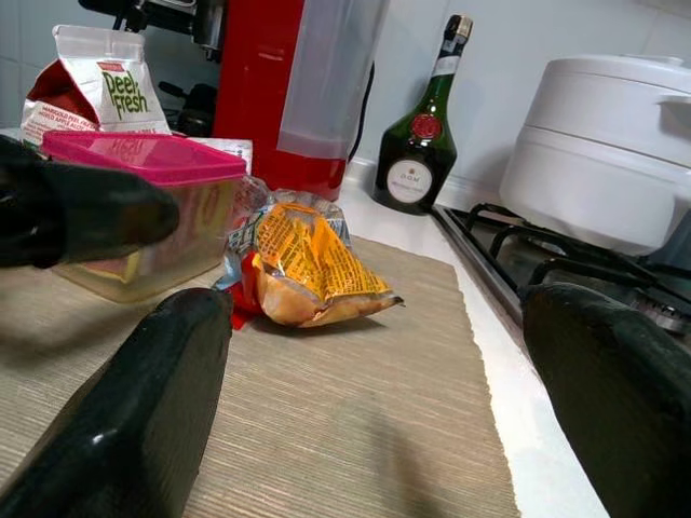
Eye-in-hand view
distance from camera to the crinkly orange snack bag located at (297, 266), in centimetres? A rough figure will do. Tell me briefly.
Approximately 20 cm.
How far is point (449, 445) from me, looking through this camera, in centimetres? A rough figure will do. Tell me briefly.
Roughly 17 cm.
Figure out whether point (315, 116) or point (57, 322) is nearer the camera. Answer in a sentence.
Point (57, 322) is nearer.
